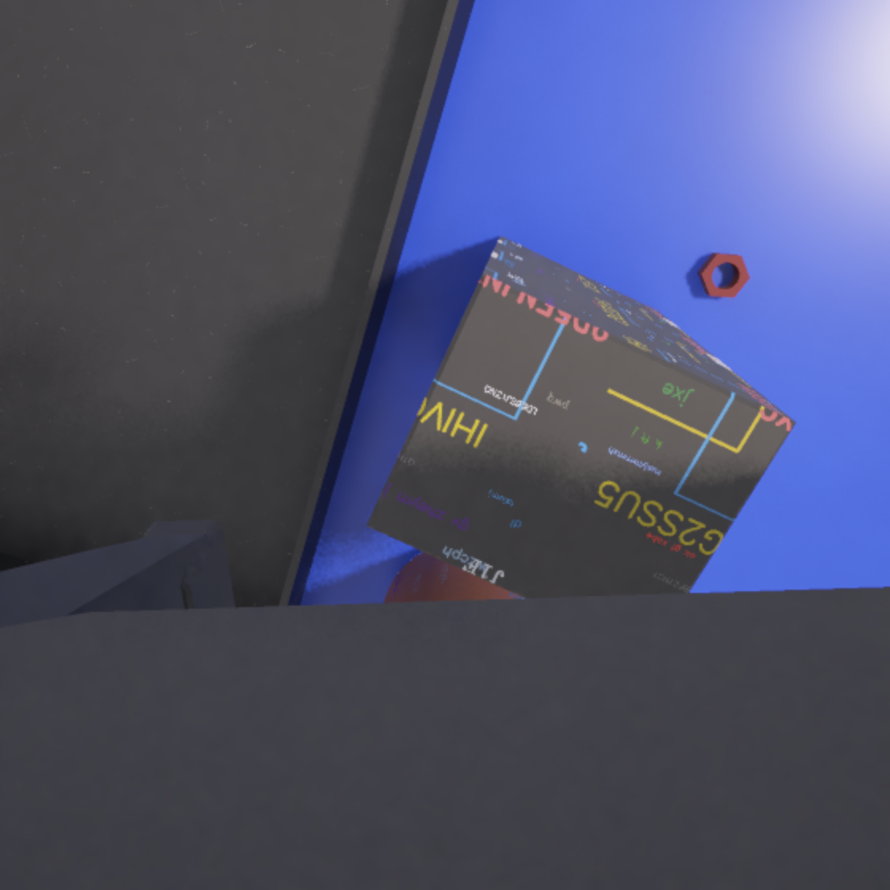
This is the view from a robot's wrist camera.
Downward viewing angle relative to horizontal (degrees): 72
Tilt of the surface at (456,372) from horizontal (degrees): 0
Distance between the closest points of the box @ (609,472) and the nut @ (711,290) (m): 0.016
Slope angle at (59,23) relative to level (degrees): 0
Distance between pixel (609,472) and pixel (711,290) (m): 0.138
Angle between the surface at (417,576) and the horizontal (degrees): 90
